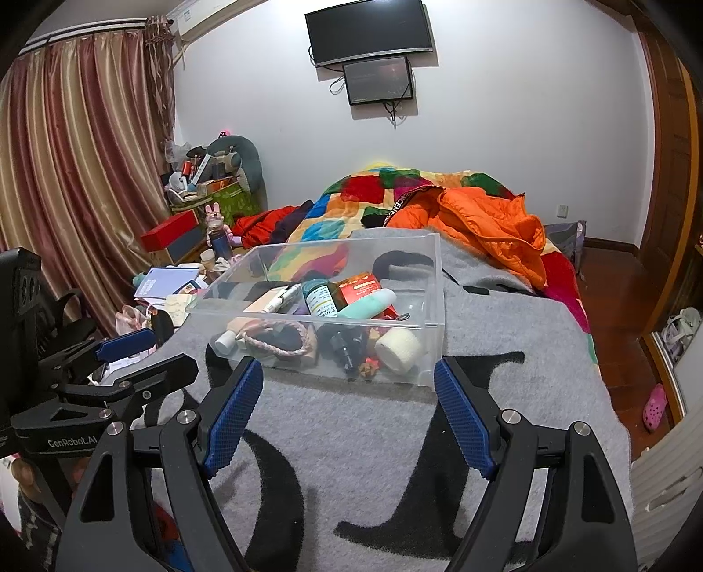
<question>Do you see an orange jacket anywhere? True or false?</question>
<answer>True.</answer>
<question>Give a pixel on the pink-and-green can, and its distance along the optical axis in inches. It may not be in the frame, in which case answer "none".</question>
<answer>none</answer>
